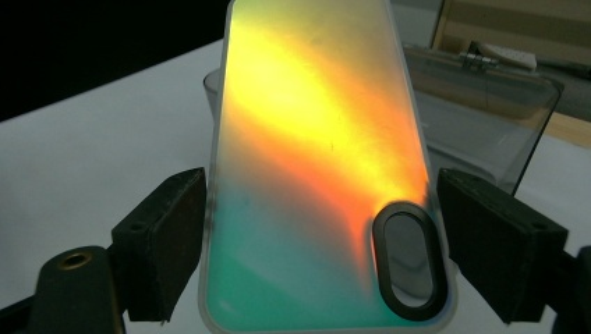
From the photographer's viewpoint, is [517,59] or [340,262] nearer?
[340,262]

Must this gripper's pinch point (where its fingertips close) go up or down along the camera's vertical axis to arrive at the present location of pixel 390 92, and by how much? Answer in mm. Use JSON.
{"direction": "up", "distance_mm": 34}

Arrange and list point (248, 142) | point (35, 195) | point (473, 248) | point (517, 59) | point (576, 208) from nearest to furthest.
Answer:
point (473, 248), point (248, 142), point (576, 208), point (35, 195), point (517, 59)

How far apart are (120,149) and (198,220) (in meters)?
0.308

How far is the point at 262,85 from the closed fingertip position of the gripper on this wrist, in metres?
0.042

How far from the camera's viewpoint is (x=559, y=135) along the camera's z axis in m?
0.345

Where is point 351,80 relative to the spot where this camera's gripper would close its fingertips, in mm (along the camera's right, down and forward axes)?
(13, -40, 4)

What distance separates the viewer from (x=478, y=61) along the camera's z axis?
0.842ft

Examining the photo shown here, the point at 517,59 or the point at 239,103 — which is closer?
the point at 239,103

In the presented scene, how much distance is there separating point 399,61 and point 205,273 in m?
0.107

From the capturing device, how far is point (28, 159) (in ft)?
1.087

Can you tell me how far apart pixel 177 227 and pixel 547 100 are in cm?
26.0

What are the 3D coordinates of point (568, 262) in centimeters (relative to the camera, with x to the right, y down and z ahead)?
(5.7, 2.0, 6.2)

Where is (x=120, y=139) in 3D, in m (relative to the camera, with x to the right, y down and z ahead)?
(-0.204, -0.031, 0.353)

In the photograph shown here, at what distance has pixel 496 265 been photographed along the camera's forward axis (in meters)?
0.070

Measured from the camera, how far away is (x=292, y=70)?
118mm

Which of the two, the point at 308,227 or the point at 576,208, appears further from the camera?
the point at 576,208

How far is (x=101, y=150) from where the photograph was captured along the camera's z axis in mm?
339

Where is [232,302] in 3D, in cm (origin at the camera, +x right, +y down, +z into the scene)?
(-1.7, 3.7, 8.3)

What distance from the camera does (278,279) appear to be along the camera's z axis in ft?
0.279

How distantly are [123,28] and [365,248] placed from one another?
0.945m

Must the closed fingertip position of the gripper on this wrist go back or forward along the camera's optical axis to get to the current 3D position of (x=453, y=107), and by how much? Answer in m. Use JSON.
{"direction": "forward", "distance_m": 0.177}

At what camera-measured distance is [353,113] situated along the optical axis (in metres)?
0.107

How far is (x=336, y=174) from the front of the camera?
0.314 ft

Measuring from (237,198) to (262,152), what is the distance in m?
0.017

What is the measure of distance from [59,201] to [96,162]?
2.19 inches

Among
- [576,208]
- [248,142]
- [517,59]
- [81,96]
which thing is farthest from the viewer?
[517,59]
